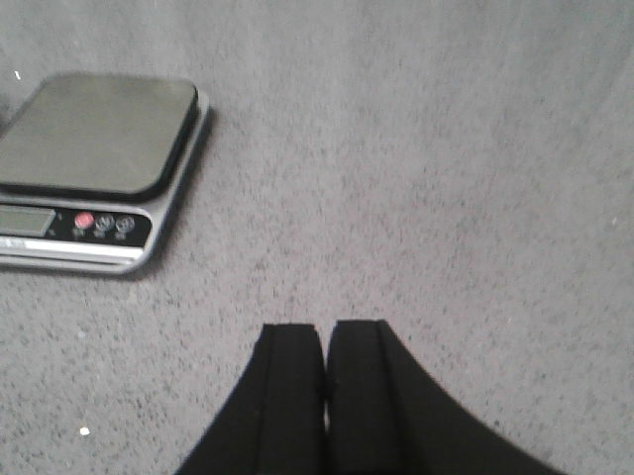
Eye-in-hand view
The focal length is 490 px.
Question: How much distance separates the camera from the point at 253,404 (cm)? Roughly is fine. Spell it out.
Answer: eight centimetres

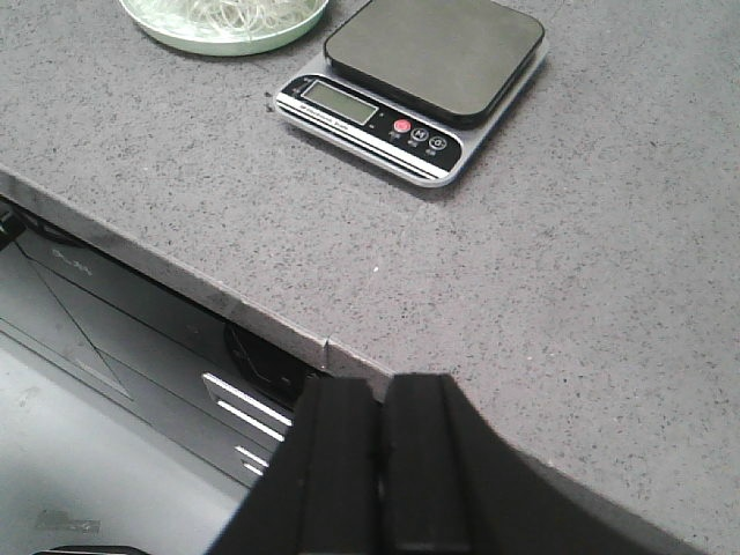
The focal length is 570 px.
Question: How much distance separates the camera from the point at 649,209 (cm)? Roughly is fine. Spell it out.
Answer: forty centimetres

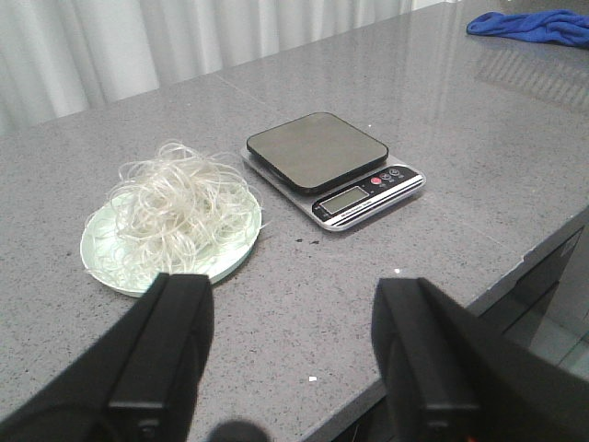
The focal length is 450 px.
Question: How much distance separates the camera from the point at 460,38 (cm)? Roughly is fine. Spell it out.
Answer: ninety-six centimetres

